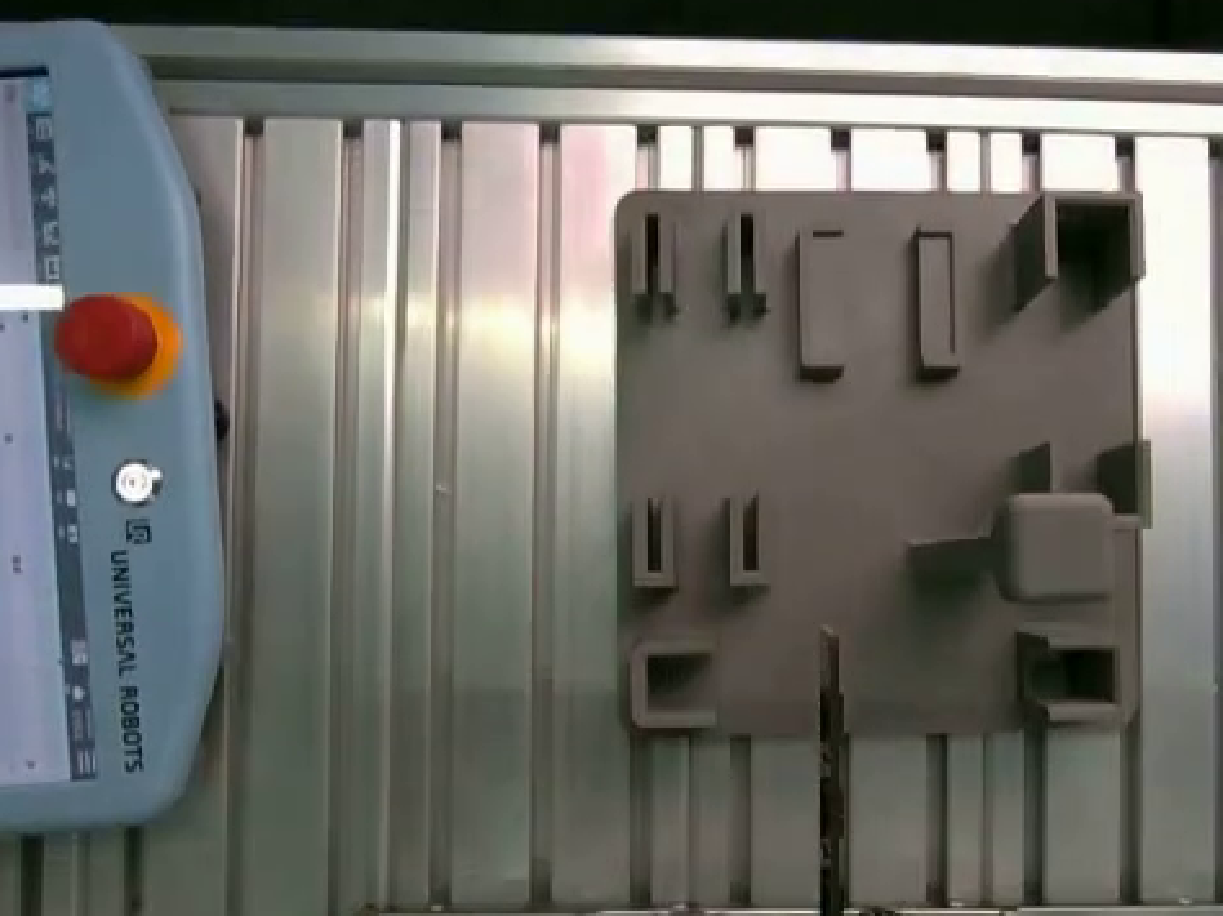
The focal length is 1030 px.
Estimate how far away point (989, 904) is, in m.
0.41
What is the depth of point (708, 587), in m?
0.40
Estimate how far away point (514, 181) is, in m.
0.41
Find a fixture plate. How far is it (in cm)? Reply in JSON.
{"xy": [873, 463], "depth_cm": 40.7}
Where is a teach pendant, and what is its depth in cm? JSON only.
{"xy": [47, 434], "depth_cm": 36.8}
